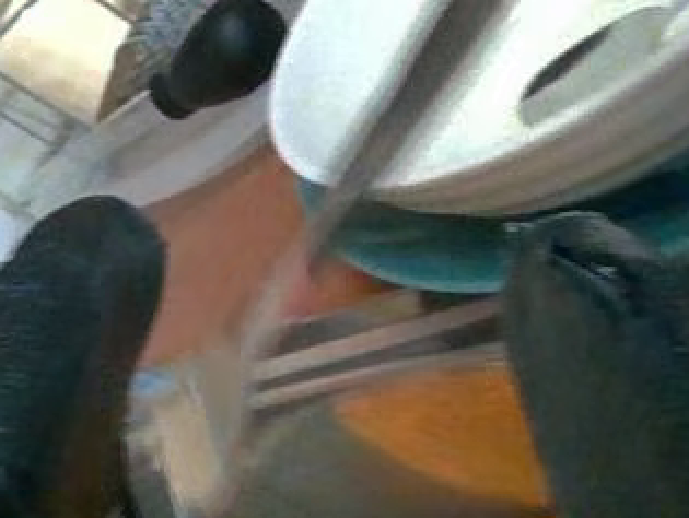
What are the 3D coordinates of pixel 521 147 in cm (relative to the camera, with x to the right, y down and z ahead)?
(3.3, -2.1, 17.2)

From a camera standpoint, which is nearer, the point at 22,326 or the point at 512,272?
the point at 22,326

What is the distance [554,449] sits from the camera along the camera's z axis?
0.322 ft

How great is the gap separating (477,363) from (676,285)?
7.07 inches

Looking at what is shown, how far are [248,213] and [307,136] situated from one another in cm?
16.4

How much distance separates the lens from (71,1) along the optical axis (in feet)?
1.644

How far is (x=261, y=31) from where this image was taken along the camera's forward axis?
0.406m

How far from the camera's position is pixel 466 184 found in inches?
7.24

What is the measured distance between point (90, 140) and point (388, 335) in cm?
30.4

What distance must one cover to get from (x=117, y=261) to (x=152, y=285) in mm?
11

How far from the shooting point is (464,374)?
0.268m

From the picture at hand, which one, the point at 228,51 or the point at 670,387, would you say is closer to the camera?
the point at 670,387

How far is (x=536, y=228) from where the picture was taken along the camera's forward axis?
0.336 ft

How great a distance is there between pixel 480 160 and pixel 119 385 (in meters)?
0.107

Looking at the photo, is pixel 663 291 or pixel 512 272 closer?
pixel 663 291

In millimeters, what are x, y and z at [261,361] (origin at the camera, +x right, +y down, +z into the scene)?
(-30, 37, 321)

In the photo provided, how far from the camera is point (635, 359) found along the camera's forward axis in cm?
7.7

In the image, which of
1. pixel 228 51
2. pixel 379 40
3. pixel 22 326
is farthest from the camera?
pixel 228 51

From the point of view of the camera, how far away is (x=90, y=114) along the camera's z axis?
53.6 centimetres

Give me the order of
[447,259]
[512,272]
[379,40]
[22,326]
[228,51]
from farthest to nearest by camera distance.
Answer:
[228,51] → [379,40] → [447,259] → [512,272] → [22,326]

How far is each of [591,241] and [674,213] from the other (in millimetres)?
108

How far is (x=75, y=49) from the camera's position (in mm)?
506

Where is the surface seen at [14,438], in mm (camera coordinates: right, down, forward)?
(-24, 13, 63)
